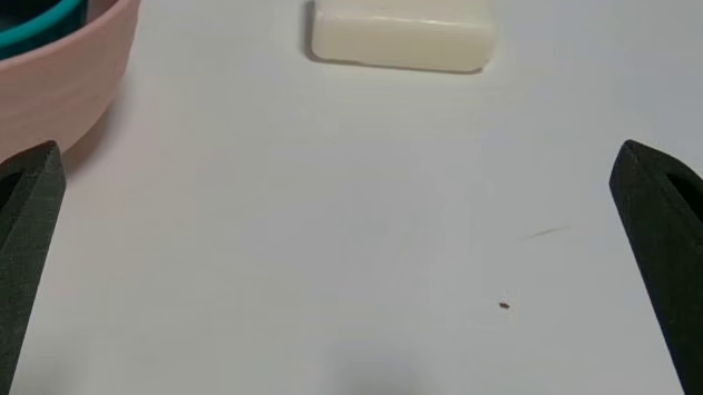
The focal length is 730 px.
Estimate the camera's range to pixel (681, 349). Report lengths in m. ~0.102 metres
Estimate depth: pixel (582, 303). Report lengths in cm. ~26.1 centimetres
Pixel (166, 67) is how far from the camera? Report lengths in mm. ~337 millimetres
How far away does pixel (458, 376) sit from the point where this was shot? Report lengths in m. ~0.230 metres
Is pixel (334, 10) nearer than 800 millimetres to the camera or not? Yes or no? yes
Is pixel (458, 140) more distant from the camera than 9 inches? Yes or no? yes
